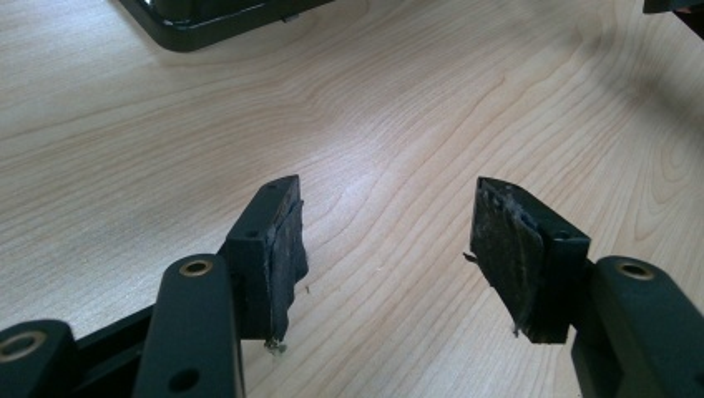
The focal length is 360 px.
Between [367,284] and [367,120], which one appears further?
[367,120]

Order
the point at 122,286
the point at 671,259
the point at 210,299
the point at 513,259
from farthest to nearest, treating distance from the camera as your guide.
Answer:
the point at 671,259
the point at 122,286
the point at 513,259
the point at 210,299

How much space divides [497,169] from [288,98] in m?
0.120

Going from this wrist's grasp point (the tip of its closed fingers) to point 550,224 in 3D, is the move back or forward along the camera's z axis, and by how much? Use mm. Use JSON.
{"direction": "back", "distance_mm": 39}

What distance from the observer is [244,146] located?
15.4cm

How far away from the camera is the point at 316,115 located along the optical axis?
0.174 meters

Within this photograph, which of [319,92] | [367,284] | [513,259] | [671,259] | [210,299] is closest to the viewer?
[210,299]

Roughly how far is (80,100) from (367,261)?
0.428 ft

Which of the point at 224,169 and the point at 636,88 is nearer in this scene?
the point at 224,169

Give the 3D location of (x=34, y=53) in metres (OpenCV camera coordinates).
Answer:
(-0.125, -0.057, 0.141)

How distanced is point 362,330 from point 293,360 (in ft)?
0.093

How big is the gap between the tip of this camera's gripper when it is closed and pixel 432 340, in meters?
0.065

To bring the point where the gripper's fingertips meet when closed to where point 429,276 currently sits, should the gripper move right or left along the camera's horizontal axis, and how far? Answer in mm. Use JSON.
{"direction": "right", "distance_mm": 24}

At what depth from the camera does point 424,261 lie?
15.9 centimetres

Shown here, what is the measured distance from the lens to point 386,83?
0.656ft

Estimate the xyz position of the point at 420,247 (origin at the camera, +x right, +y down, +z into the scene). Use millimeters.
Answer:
(32, 22, 162)

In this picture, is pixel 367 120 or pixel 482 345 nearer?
pixel 482 345

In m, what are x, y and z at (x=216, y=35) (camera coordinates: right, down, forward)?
(-0.063, -0.077, 0.169)

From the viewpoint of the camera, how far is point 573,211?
20.7cm

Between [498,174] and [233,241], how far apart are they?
0.550ft

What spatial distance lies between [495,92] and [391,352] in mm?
176

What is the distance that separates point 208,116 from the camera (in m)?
0.154

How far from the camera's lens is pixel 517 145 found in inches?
8.47

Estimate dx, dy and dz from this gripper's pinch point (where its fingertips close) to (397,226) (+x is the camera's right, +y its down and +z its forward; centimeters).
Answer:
(1.1, 0.6, 5.0)

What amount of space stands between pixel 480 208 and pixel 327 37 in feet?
0.481

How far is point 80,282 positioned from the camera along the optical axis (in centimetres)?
11.4

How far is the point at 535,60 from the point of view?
26.3 centimetres
